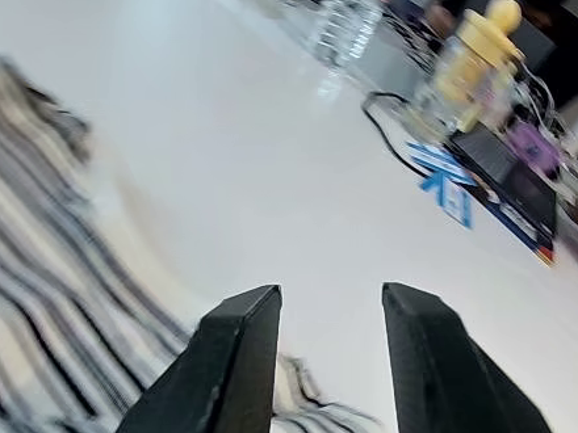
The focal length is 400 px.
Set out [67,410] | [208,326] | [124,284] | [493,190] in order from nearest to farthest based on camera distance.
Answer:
[208,326] < [67,410] < [124,284] < [493,190]

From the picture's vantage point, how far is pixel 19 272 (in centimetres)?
17.2

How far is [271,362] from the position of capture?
89 mm

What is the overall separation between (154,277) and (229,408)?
0.491ft

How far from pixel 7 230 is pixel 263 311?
153mm

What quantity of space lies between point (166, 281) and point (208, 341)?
0.457ft

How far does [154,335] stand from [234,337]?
4.78 inches

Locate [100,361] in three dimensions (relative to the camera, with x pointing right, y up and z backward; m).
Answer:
(-0.073, -0.057, -0.158)

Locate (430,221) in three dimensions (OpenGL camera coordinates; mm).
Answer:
(148, -4, -409)

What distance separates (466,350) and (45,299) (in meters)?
0.16

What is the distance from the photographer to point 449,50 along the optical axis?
562 mm

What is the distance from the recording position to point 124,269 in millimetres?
196

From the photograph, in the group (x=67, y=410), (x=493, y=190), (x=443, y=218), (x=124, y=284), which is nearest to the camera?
(x=67, y=410)

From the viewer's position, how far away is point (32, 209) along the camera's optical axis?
0.652ft

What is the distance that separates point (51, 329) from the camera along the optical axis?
159 mm

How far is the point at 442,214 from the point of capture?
43.6cm

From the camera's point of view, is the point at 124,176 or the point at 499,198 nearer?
the point at 124,176

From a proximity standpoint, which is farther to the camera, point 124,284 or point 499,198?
point 499,198

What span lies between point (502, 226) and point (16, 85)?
50.4 centimetres

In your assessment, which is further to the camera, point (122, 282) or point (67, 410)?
point (122, 282)

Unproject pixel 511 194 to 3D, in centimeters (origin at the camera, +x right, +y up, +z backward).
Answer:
(35.1, 3.6, -60.3)

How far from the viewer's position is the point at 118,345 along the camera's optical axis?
166 mm

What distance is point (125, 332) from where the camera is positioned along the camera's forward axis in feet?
0.56
